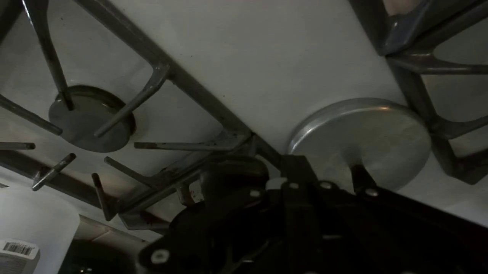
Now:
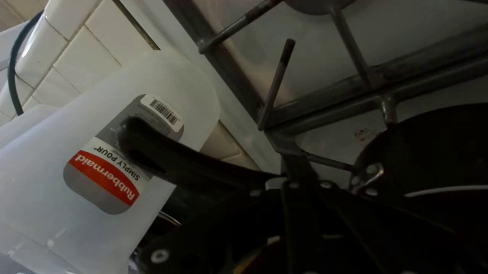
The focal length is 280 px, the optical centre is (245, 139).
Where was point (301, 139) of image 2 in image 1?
[150, 208]
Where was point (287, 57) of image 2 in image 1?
[98, 183]
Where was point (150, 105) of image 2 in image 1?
[3, 249]
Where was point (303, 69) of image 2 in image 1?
[124, 174]
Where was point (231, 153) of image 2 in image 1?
[101, 233]
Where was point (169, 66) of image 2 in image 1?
[17, 198]
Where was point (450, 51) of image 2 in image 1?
[194, 159]
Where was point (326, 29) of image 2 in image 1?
[123, 153]
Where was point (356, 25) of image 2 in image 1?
[140, 149]
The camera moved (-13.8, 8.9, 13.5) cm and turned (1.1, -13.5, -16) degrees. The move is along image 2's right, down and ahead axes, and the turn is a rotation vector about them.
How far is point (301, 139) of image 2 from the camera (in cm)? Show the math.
Same point in image 1: (150, 208)
Lens distortion: small
Without the rotation = (150, 208) rotated by (-1.1, 13.5, 16) degrees = (203, 191)
Parallax in x = 203 - 301 = -98 px
Pixels from centre = 203 - 245 = -42 px
Depth = (focal length × move right - pixels from centre × move ahead) / parallax = (280 × (-13.8) - (-42) × 13.5) / (-98) = (-3864 - (-567)) / (-98) = -3297 / (-98) = 33.6 cm
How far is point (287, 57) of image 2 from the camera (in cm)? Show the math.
Same point in image 1: (98, 183)
Lens distortion: small
Without the rotation = (98, 183) rotated by (-1.1, 13.5, 16) degrees = (167, 154)
Parallax in x = 167 - 287 = -120 px
Pixels from centre = 167 - 245 = -78 px
Depth = (focal length × move right - pixels from centre × move ahead) / parallax = (280 × (-13.8) - (-78) × 13.5) / (-120) = (-3864 - (-1053)) / (-120) = -2811 / (-120) = 23.4 cm
